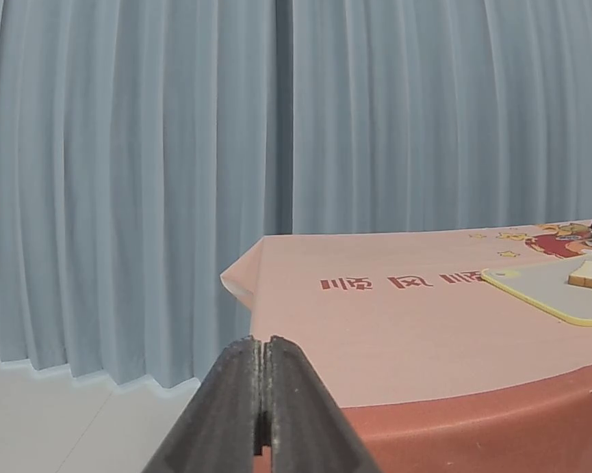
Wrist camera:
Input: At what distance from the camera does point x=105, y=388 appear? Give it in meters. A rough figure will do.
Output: 1.31
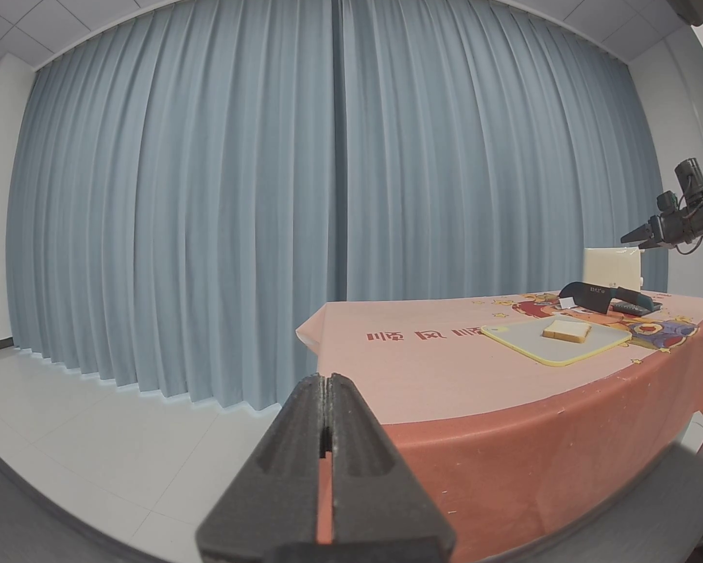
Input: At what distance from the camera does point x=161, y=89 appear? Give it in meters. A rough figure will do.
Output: 1.01
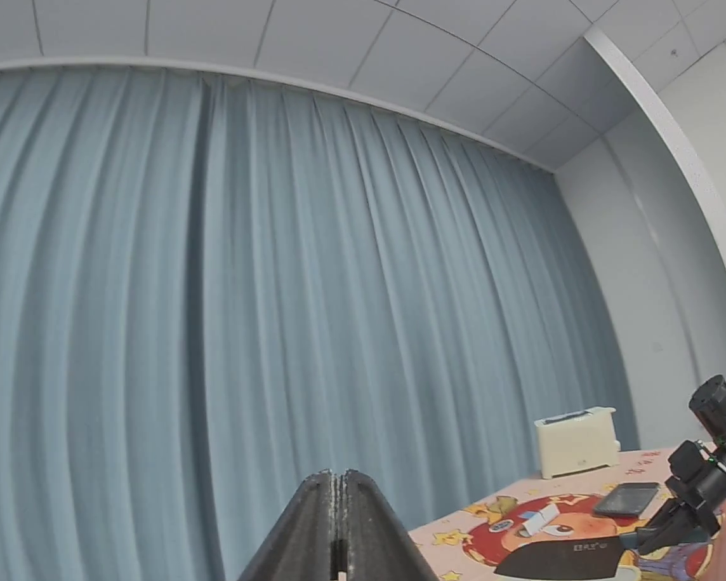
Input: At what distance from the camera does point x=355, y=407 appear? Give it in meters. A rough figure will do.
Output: 1.24
